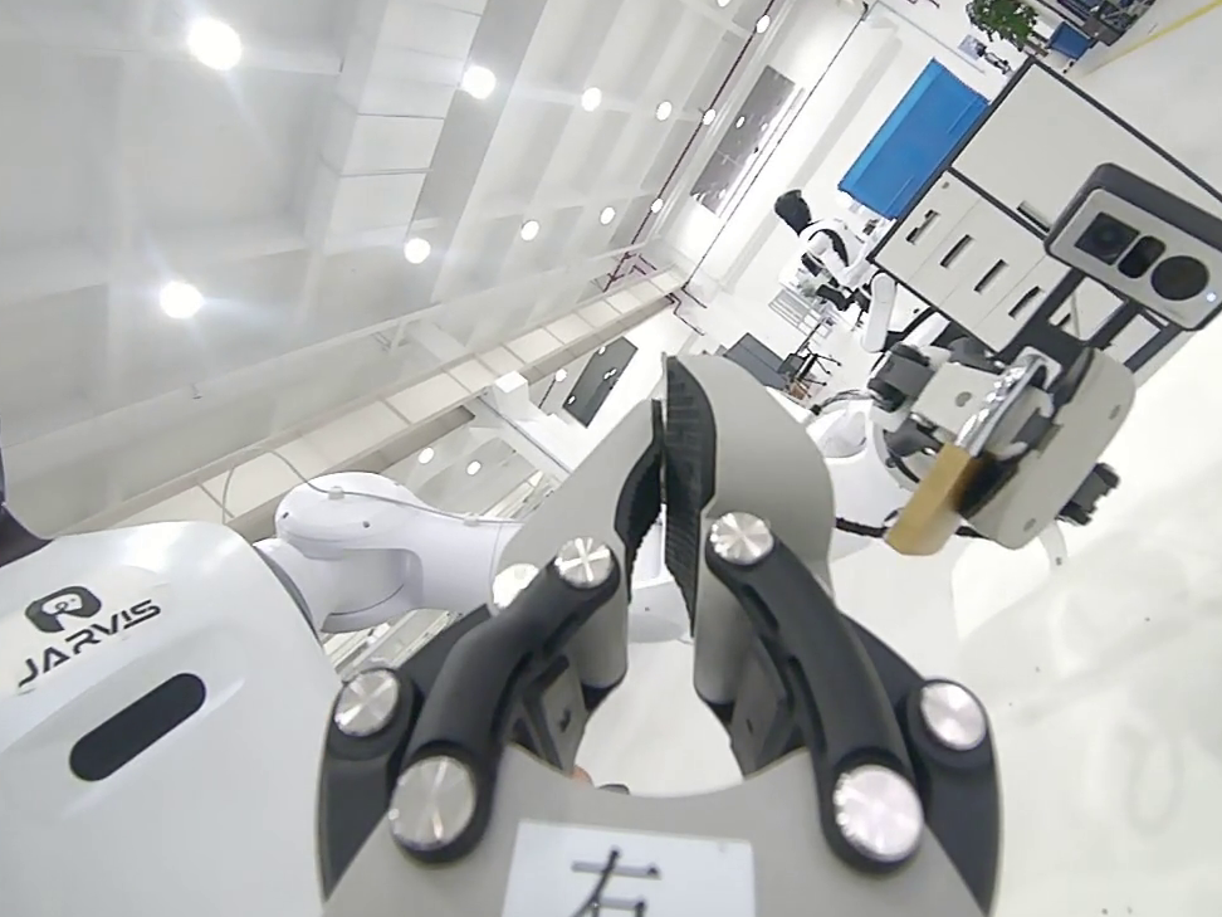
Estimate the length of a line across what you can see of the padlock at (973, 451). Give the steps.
Physical span ≈ 6.5 cm
Opposite edges: (907, 553), (1038, 352)
Span in the image = √((1038 - 907)² + (553 - 352)²) = 240 px
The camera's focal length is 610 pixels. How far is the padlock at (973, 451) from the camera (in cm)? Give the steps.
Depth = focal length · physical span / span in the image = 610 · 6.5 / 240 = 16.5 cm
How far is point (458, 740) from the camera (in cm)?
6.5
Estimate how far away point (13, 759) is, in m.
0.263
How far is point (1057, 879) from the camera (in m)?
0.288
